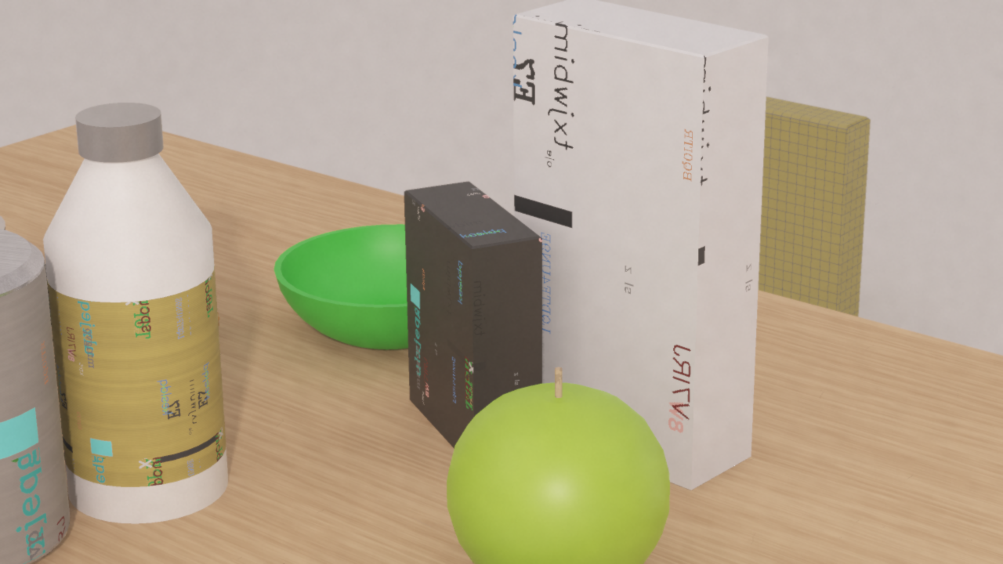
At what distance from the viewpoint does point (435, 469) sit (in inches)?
30.75

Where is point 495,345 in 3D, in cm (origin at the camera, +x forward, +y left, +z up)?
(76.2, 0.2, -2.4)

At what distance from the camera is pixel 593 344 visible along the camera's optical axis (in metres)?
0.776

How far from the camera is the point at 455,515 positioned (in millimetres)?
676

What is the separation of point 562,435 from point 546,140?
147 mm

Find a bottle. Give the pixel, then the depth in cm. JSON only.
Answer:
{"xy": [135, 328], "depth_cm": 71.4}

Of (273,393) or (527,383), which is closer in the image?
(527,383)

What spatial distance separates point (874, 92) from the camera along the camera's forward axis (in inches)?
143.65

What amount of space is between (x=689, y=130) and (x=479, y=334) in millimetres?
114

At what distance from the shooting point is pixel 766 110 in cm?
249.8

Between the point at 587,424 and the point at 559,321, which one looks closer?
the point at 587,424

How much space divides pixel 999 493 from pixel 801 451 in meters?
0.078

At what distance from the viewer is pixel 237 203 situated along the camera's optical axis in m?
1.072

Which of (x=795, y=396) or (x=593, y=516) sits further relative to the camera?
(x=795, y=396)

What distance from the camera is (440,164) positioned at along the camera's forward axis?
328.0 centimetres

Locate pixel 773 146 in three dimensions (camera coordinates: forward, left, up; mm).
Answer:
(2505, -337, 169)

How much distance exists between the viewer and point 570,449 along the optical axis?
0.655m

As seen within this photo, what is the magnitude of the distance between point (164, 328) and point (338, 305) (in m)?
0.146
